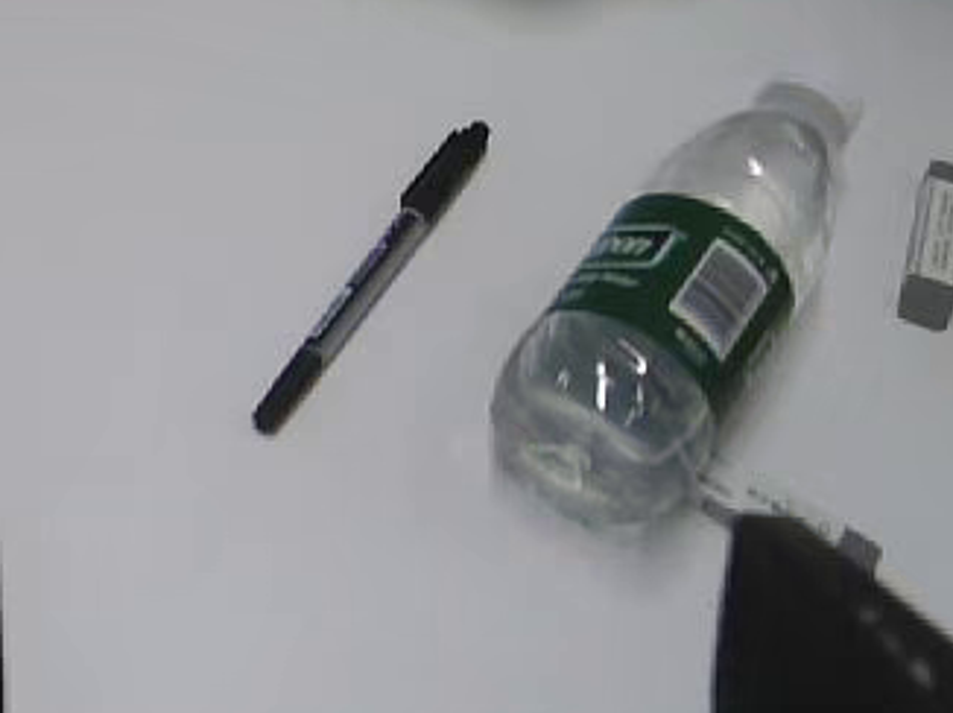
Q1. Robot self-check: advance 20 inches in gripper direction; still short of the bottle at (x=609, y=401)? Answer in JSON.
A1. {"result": false}

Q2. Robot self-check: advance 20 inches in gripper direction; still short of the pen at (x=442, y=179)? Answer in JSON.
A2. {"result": false}

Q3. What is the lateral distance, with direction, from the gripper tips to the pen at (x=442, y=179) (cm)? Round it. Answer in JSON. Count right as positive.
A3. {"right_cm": 4}

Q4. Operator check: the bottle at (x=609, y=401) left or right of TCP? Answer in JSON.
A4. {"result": "right"}

